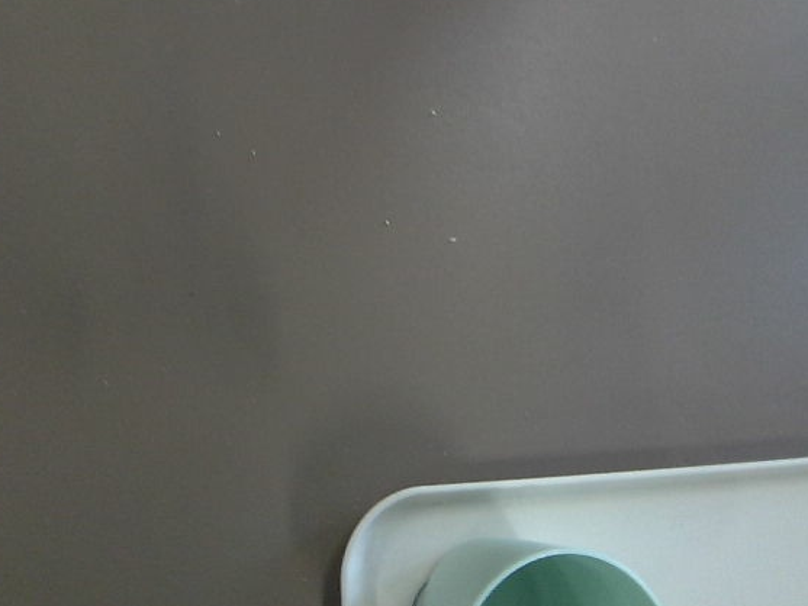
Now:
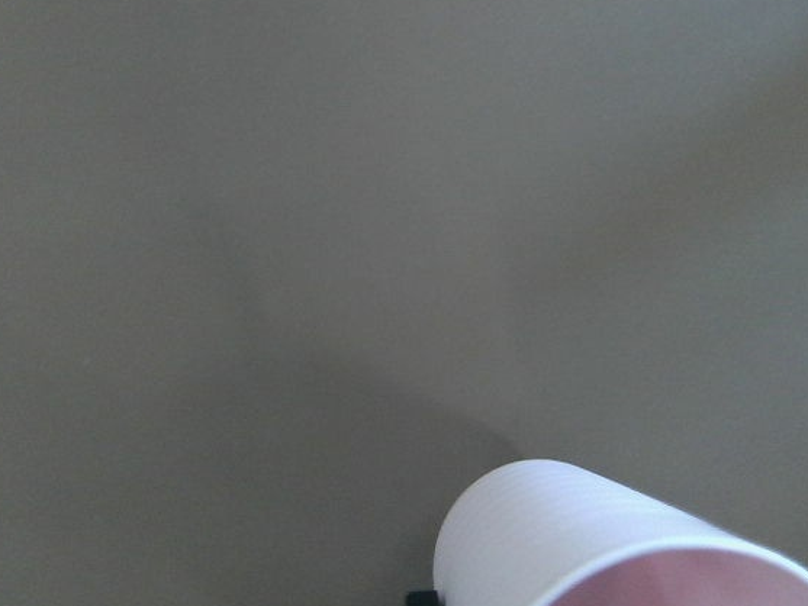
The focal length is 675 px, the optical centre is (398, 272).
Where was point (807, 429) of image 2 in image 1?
out of view
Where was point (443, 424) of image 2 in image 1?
out of view
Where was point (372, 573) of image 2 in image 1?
out of view
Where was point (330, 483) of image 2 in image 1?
out of view
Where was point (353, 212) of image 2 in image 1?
out of view
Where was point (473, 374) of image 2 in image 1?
out of view
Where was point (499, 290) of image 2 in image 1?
out of view
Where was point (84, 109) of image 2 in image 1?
out of view
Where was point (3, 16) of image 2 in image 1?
out of view
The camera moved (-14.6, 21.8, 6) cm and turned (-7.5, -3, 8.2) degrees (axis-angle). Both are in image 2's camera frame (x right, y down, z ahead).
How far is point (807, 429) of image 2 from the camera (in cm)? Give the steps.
Same point in image 1: out of view, so can't triangulate
Depth by eye ≈ 22.8 cm
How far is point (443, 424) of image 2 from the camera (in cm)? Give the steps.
Same point in image 1: out of view, so can't triangulate
Depth by eye ≈ 21.6 cm
